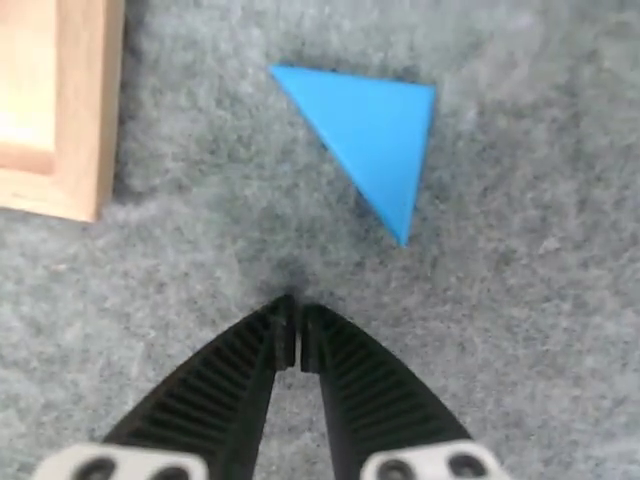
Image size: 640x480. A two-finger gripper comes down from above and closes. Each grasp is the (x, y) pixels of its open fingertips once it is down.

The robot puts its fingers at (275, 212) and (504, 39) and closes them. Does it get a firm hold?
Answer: Yes

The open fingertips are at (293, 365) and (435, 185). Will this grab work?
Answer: No

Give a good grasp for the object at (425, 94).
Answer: [[295, 187], [470, 56]]

